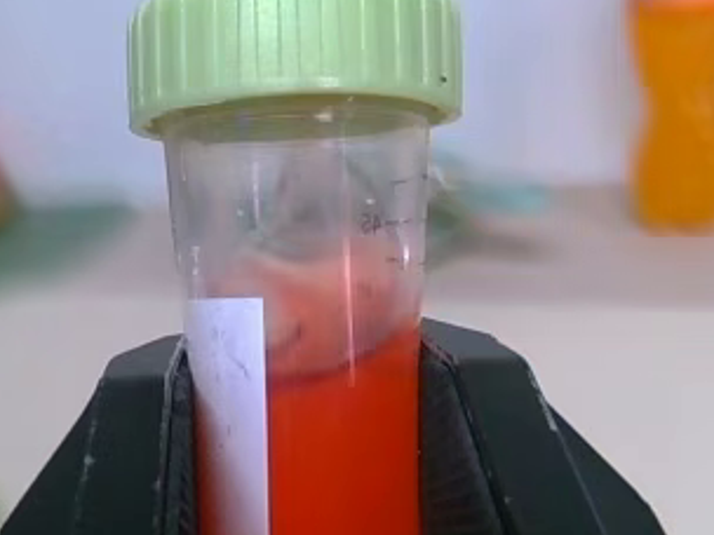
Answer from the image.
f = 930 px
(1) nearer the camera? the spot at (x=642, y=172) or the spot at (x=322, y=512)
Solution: spot at (x=322, y=512)
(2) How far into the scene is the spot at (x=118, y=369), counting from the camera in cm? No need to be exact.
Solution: 9
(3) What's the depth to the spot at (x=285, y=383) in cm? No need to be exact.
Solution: 8
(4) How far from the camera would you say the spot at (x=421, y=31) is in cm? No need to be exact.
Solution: 8
